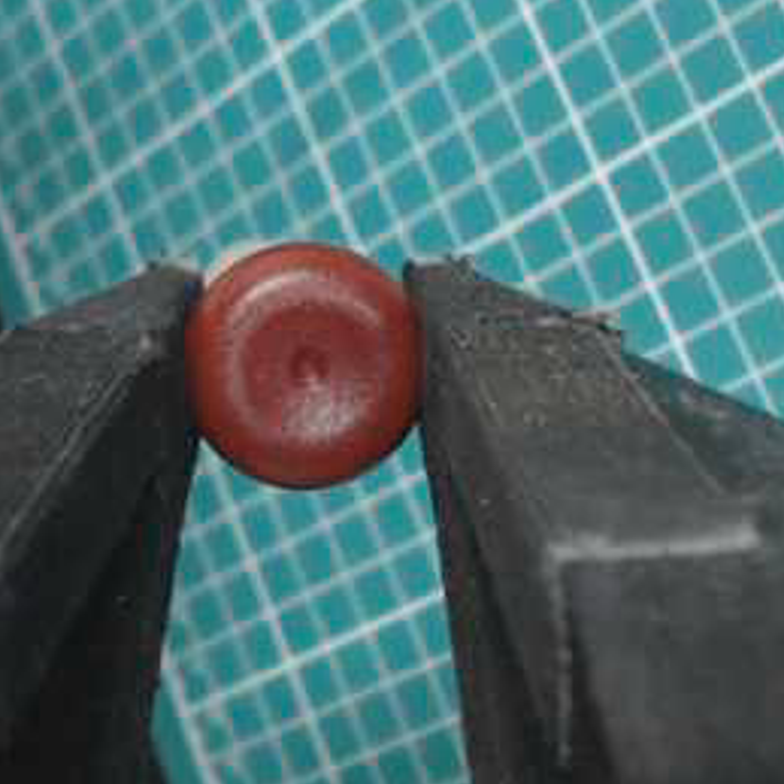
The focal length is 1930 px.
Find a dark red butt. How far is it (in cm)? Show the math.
Pixel: (304, 364)
Endpoints: (304, 243), (304, 488)
Size in pixels = 488 − 243 = 245 px
True size ≈ 1.9 cm
Depth = focal length × true size ÷ size in pixels = 1930 × 1.9 ÷ 245 = 15.0 cm
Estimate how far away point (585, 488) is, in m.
0.088
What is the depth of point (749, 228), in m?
0.298
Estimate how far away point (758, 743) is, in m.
0.069
